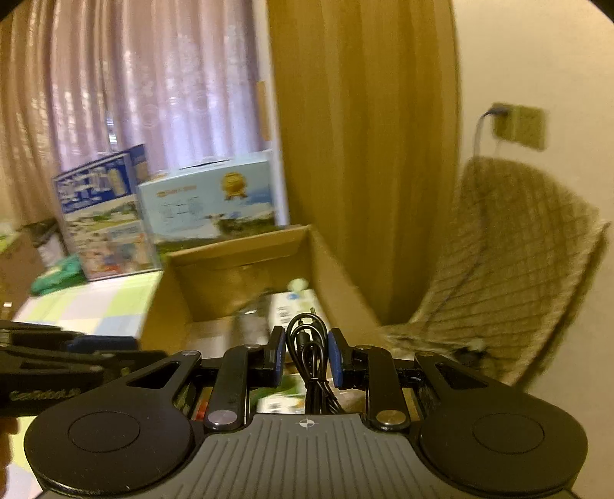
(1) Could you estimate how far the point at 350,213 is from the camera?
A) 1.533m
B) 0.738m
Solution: B) 0.738m
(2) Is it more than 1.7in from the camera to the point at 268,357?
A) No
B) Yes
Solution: B) Yes
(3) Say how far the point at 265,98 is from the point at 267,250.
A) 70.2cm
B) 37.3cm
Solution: A) 70.2cm
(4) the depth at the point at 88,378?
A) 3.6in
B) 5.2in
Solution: A) 3.6in
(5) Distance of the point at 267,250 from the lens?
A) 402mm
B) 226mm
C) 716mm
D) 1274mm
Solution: A) 402mm
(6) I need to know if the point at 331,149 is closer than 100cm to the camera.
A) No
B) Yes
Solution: B) Yes
